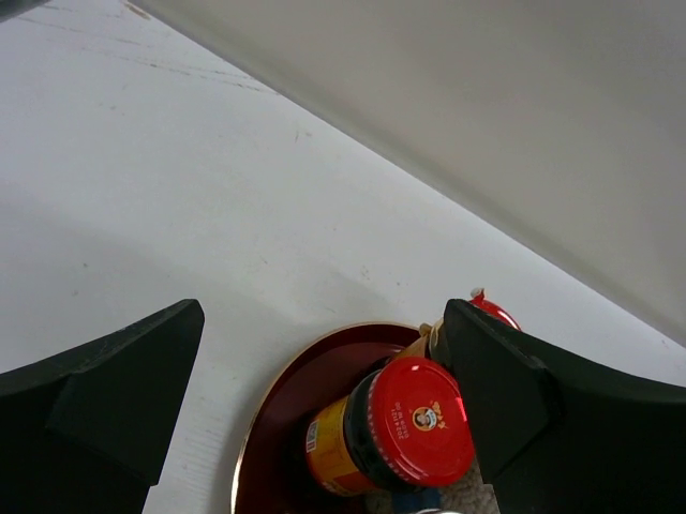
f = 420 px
In the pointing direction, the distance still to close between the jaws and the round dark red tray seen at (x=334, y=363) is 8.2 cm.
I need to move sideways to line up with the round dark red tray, and the move is 0.5 cm to the right.
The side offset from the fingertips to the red-lidded jar seen at (x=393, y=436) works out to 3.3 cm to the right.
